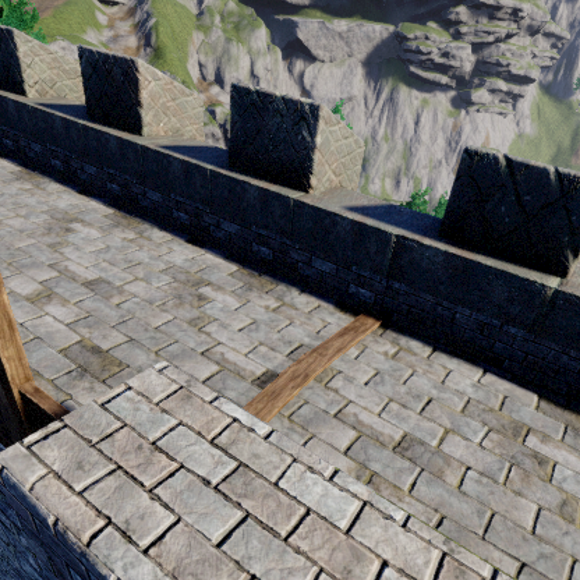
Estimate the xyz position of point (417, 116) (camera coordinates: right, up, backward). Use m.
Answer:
(22.32, 29.45, -80.76)

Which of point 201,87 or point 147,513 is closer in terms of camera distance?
point 147,513

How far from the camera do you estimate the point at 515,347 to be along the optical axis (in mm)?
4432

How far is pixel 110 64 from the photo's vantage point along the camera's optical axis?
6.95 meters

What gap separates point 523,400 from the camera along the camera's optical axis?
4174 mm

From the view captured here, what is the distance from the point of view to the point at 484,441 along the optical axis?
3663mm

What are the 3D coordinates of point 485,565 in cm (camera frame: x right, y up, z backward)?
(81, -113, -166)

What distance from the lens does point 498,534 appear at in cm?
285

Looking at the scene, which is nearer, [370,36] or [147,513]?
[147,513]

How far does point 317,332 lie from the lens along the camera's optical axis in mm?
4898

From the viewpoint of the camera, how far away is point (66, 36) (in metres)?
54.5

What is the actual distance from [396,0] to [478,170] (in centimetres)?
9390

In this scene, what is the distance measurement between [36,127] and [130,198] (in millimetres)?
2335

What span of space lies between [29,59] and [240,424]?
8.66 meters

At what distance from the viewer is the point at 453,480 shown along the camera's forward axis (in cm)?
326

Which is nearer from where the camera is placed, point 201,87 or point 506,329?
point 506,329

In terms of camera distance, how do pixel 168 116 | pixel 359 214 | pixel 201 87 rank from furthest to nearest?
pixel 201 87, pixel 168 116, pixel 359 214

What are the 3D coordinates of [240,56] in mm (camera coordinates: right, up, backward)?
(-7152, 34340, -72616)

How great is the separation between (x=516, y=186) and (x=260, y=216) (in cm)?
297

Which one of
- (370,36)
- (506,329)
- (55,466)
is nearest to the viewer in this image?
(55,466)

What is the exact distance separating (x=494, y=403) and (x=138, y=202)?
19.1 ft

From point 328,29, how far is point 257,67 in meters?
14.4

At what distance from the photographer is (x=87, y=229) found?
660cm
